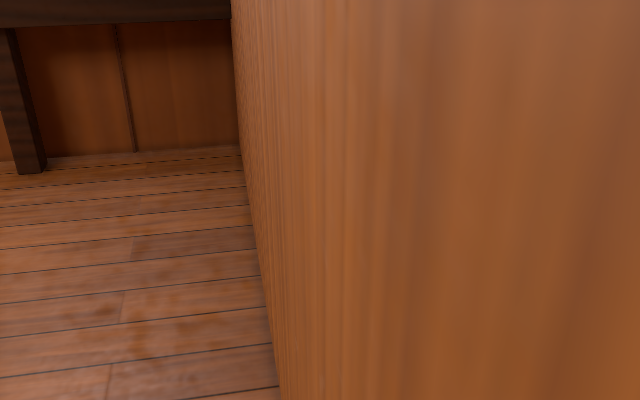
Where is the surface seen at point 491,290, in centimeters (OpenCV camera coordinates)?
(5.3, 2.8, 18.1)

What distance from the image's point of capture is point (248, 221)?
191.1 centimetres

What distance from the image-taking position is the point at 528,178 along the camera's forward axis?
15.3cm

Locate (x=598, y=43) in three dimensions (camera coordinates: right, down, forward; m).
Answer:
(0.057, -0.032, 0.120)

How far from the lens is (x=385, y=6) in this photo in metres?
0.262

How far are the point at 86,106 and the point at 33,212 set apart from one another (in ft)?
1.708

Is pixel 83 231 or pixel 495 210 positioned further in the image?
pixel 83 231

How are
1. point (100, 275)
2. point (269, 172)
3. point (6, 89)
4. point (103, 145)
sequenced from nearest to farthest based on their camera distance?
point (269, 172) < point (100, 275) < point (6, 89) < point (103, 145)

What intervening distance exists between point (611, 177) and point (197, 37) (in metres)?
2.274

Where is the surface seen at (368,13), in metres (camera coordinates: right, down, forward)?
(0.024, -0.093, 0.291)

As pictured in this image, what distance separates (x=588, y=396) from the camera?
0.135 metres

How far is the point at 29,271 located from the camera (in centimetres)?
167.0

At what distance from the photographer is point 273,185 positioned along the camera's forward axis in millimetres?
954

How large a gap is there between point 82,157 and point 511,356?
2.425 metres

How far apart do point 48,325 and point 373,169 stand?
139.5 centimetres

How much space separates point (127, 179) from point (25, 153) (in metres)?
0.391

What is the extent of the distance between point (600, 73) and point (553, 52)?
0.018 meters

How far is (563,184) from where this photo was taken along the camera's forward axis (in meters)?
0.137

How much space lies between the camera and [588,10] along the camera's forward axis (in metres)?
0.122

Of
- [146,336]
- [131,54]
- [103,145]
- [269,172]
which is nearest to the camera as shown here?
[269,172]

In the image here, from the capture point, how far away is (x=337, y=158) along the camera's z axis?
1.324 ft

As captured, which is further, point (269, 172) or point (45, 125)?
point (45, 125)

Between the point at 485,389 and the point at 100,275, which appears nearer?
the point at 485,389
